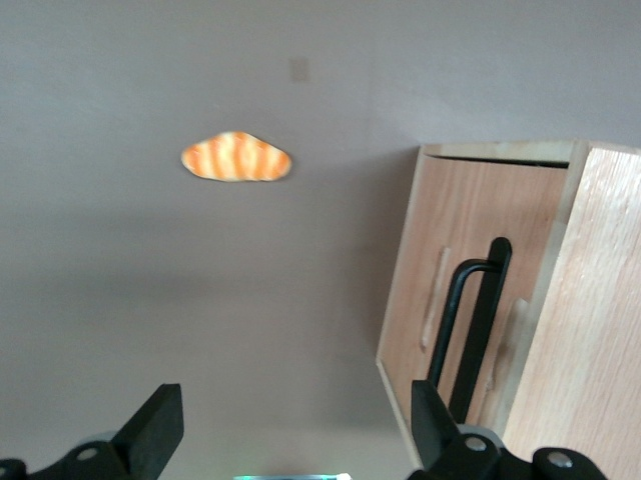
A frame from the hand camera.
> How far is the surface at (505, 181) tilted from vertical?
0°
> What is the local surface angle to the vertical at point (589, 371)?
90°
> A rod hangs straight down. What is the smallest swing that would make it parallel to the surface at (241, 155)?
81°
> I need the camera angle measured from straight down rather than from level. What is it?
13°
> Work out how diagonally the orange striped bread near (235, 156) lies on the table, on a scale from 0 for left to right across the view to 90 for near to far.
1°
